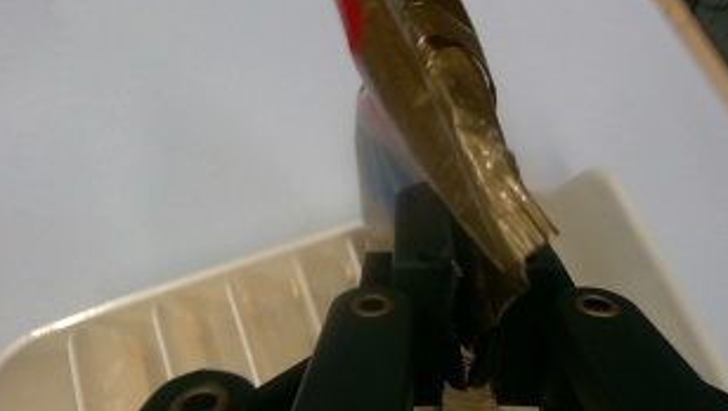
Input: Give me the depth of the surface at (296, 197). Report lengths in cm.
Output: Roughly 26.7 cm
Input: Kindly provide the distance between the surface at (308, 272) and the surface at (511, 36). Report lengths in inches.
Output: Roughly 7.5 in
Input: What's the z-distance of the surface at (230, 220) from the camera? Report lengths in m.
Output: Roughly 0.261 m
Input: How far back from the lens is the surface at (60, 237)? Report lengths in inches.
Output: Roughly 10.0 in
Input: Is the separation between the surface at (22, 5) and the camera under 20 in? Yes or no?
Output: Yes
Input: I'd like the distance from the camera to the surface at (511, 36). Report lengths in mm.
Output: Roughly 310 mm
